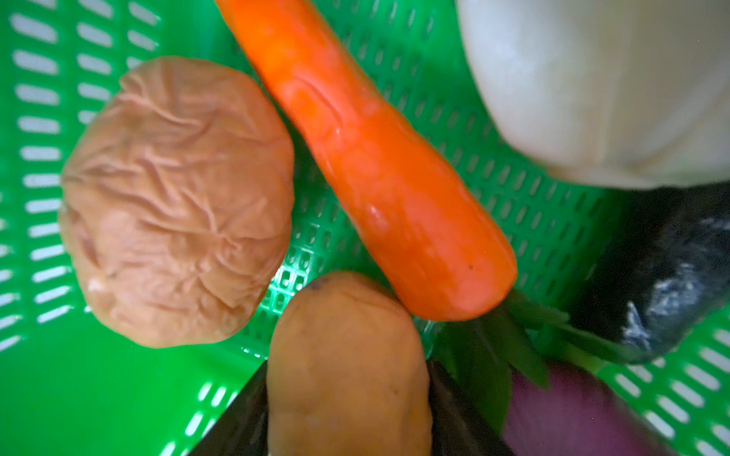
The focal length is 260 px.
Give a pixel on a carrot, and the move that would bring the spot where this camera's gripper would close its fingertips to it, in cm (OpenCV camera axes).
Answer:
(375, 165), offset (0.8, -6.6, -2.6)

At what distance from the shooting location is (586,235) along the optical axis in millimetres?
103

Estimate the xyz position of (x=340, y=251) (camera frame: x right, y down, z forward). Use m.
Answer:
(-0.004, 0.011, 0.114)

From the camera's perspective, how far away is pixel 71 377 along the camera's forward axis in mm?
89

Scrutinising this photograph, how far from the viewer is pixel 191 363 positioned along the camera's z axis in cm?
12.4

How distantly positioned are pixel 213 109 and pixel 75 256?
0.05 m

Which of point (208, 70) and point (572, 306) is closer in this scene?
point (208, 70)

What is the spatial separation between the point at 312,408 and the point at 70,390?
9.2 cm

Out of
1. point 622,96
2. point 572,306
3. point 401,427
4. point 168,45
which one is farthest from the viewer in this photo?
point 572,306

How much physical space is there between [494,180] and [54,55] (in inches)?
5.53

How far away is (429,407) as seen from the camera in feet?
0.26

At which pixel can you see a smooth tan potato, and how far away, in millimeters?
(348, 344), 68 millimeters

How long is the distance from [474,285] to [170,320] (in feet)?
0.27

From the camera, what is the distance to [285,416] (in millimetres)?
66

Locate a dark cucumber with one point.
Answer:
(663, 269)

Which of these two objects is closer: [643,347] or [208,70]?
[208,70]

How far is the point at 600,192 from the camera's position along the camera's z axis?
9.8cm

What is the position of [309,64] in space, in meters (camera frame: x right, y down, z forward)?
(-0.011, -0.041, 0.069)

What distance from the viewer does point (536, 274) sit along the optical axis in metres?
0.11

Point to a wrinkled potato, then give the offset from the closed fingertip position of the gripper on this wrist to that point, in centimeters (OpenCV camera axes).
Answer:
(177, 201), offset (-3.8, -5.6, -3.6)

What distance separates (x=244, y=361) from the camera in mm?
132
